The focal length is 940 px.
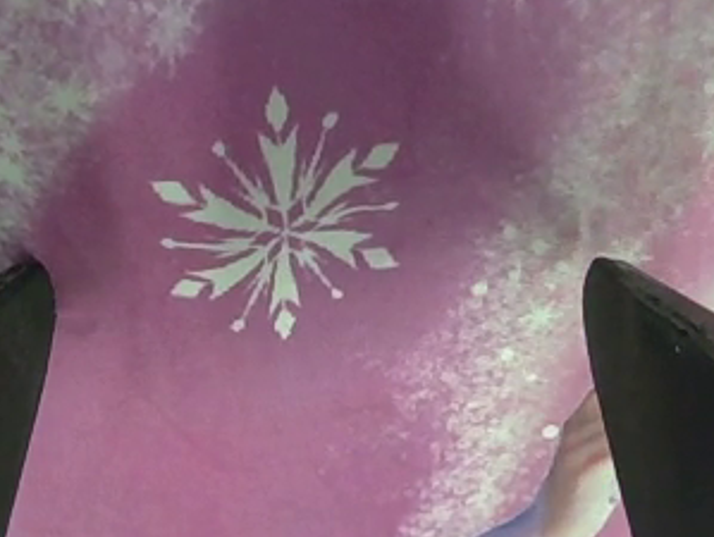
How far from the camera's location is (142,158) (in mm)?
132

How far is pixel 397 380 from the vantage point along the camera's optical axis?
174 mm

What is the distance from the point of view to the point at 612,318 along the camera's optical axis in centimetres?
13.9

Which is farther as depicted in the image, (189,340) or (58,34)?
(189,340)

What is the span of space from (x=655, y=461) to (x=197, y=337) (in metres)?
0.074

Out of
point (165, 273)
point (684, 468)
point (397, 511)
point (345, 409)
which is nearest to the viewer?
point (684, 468)

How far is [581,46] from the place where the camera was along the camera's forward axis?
0.137 m

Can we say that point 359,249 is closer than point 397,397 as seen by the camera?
Yes

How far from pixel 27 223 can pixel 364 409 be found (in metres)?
0.072

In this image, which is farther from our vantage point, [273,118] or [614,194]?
[614,194]

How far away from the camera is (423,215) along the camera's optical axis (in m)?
0.150

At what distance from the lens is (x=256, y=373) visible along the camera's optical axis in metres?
0.164

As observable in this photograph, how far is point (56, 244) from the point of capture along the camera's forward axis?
13.8cm

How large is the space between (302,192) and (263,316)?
0.025m

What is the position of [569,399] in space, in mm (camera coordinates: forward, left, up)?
(183, -40, -25)

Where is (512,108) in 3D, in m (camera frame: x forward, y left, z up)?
(0.141, -0.023, 0.024)

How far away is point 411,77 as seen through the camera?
5.28 inches

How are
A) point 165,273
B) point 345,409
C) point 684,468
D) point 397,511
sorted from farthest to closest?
point 397,511, point 345,409, point 165,273, point 684,468

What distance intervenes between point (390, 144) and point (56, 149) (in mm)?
49

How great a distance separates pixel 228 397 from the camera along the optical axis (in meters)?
0.167

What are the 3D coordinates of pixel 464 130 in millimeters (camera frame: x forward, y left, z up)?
(142, -16, 21)

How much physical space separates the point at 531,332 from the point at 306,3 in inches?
3.02

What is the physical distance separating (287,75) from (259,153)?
0.013 meters
